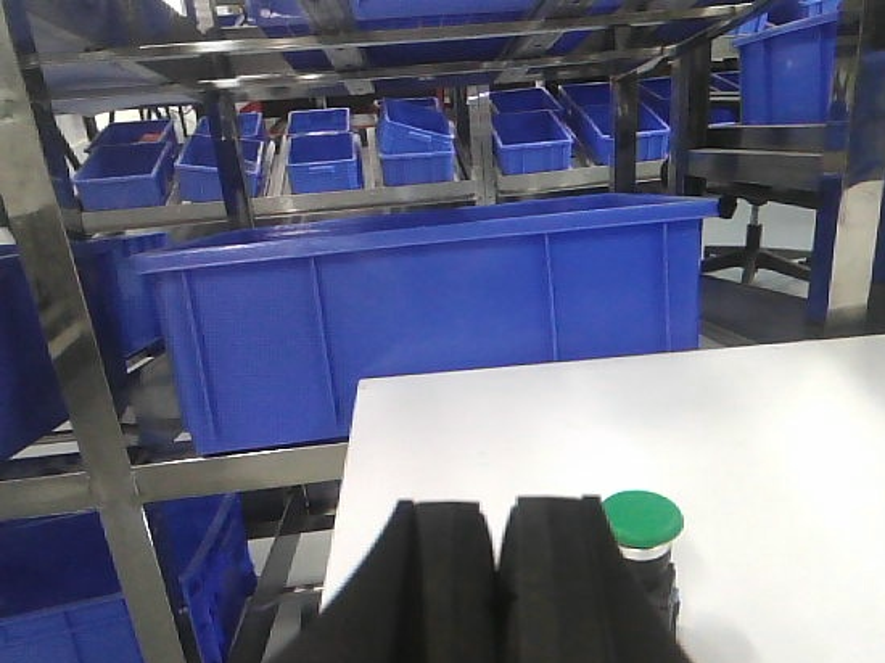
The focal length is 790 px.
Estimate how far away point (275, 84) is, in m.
1.14
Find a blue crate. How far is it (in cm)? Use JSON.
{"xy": [576, 277], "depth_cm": 66.2}
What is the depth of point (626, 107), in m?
1.31
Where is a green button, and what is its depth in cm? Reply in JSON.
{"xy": [646, 522], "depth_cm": 32.5}
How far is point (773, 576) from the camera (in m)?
0.39
